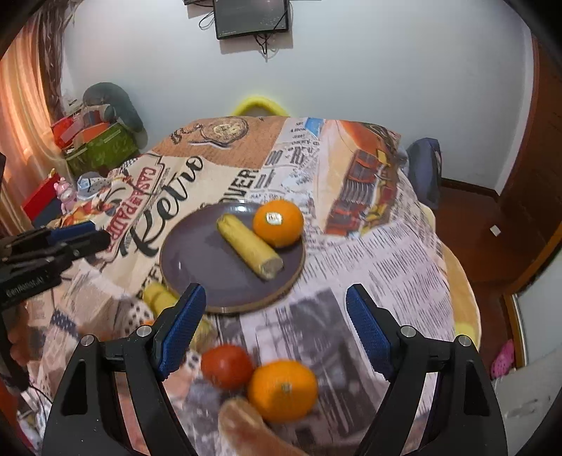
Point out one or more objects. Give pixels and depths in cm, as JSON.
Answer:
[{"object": "pale yellow cob-like cylinder", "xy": [250, 247], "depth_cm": 25.8}, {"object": "stickered orange", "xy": [278, 223], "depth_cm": 26.3}, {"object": "round dark-purple plate", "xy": [197, 260], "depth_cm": 28.3}]

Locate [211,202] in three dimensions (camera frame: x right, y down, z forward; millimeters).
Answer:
(-115, -55, 385)

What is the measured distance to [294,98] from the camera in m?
1.105

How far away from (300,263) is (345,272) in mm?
59

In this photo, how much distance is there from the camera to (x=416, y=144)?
105.7 centimetres

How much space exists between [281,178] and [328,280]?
22.9 centimetres

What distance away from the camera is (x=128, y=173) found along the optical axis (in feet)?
1.354

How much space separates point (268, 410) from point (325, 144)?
1.592 ft

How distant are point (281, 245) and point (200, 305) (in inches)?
7.21

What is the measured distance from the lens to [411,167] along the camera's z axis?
109.5cm

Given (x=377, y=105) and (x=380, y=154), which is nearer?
(x=380, y=154)

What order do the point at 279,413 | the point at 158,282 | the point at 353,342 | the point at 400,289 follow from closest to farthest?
the point at 279,413, the point at 353,342, the point at 400,289, the point at 158,282

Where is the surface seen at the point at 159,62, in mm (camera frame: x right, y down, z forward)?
(-750, -1105, 927)

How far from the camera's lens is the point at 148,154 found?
18.48 inches

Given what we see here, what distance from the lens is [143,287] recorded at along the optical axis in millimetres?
258

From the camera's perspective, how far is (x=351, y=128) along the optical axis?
1.584 feet

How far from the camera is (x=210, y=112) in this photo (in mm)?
1209

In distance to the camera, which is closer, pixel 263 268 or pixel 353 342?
pixel 353 342
